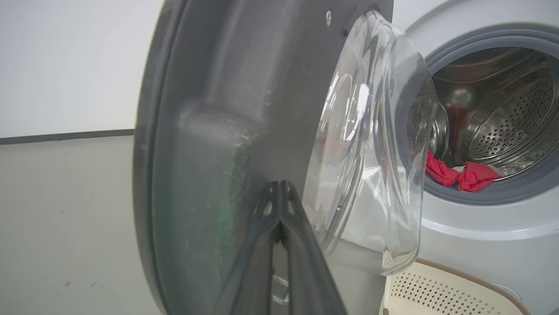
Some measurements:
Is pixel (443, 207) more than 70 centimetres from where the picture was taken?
Nope

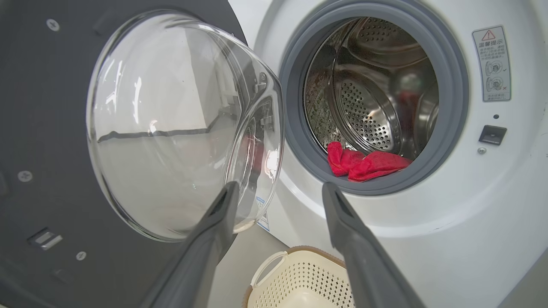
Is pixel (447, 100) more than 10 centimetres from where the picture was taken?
Yep

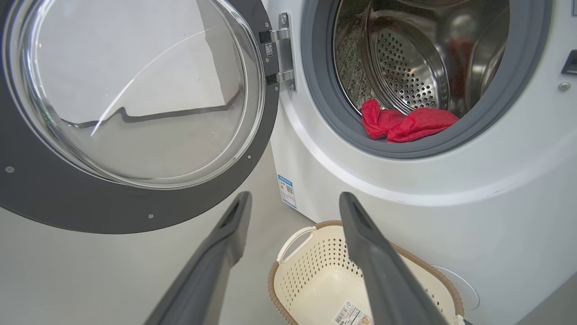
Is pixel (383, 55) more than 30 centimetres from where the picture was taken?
Yep

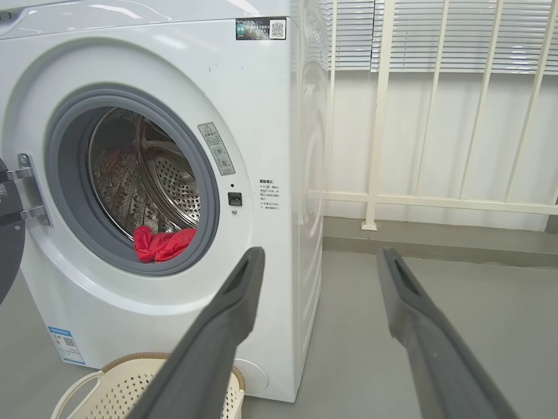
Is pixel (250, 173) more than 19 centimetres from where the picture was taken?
Yep

